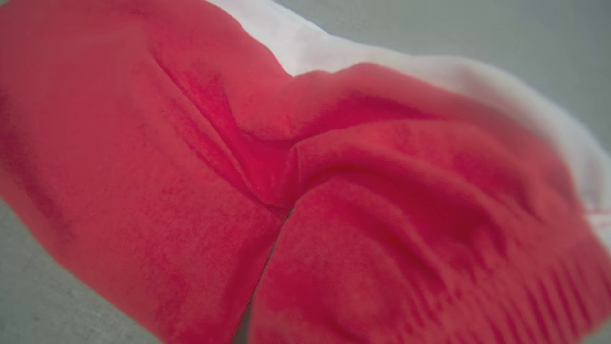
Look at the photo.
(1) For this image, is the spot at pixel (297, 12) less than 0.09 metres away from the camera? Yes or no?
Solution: No
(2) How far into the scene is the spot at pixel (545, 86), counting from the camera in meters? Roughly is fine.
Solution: 0.16
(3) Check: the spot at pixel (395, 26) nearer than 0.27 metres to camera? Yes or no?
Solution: Yes
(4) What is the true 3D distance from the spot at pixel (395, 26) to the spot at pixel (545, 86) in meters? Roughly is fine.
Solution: 0.12
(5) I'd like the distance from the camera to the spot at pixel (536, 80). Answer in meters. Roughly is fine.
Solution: 0.16
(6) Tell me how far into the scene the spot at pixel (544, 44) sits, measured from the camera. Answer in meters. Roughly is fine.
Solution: 0.18
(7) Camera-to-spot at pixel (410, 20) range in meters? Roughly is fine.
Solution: 0.17
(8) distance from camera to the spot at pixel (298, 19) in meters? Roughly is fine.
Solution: 0.16
